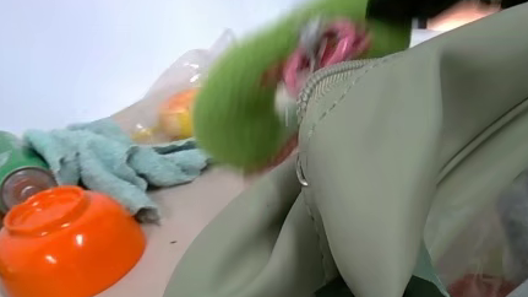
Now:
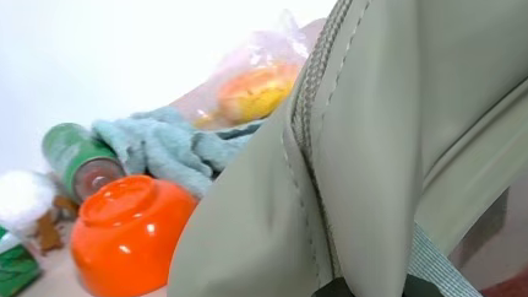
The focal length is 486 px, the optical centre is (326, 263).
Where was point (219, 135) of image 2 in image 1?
[156, 150]
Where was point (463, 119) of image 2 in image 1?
moved
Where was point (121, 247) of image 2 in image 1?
[47, 257]
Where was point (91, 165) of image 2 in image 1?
[20, 174]
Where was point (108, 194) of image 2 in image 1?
[36, 204]
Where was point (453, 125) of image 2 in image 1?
moved
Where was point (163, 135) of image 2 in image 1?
[98, 147]
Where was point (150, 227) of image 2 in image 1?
[78, 238]
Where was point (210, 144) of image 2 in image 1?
[146, 158]
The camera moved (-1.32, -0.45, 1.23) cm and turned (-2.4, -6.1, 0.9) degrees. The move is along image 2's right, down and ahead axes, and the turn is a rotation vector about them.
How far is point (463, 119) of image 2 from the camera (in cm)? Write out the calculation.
Same point in image 1: it moved, so can't triangulate
Estimated depth ~ 10.2 cm
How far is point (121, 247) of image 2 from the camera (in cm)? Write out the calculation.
Same point in image 1: (47, 257)
Lens distortion: small
Without the rotation = (47, 257) rotated by (2.4, 6.1, -0.9) degrees = (112, 241)
Disparity in x = 112 - 121 = -9 px, too small to triangulate
Estimated depth ~ 33.1 cm
